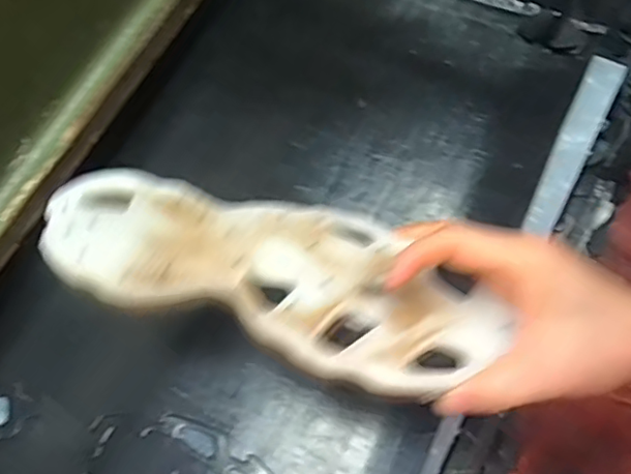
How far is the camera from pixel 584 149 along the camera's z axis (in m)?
0.464

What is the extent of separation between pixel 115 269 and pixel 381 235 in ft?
0.491

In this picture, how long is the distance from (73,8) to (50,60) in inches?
1.47

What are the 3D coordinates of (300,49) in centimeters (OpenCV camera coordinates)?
(-1.2, -15.3, 51.0)

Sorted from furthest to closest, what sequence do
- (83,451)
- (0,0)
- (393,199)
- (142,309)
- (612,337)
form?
(393,199) > (83,451) > (0,0) > (142,309) > (612,337)

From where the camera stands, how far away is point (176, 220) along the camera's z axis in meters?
0.354

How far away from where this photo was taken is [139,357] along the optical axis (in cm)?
42.4

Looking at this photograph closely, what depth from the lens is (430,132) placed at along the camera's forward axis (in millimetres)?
482

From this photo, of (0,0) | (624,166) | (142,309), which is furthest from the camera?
(624,166)

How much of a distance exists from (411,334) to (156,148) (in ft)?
0.849

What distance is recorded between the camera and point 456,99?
490 mm

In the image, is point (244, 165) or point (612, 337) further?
point (244, 165)

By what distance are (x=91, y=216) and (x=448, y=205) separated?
0.799ft

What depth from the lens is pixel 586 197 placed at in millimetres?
496

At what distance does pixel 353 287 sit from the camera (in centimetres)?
33.2

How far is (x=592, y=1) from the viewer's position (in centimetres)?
56.0

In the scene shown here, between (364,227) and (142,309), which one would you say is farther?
(364,227)

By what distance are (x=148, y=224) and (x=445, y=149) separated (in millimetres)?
235

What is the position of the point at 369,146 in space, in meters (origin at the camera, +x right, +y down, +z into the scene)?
(0.041, -0.069, 0.476)

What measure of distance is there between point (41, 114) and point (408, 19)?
295 millimetres

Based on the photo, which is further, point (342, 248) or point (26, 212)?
point (26, 212)

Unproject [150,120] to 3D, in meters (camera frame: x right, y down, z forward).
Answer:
(-0.129, -0.091, 0.487)

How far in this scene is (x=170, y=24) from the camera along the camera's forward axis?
0.472 m
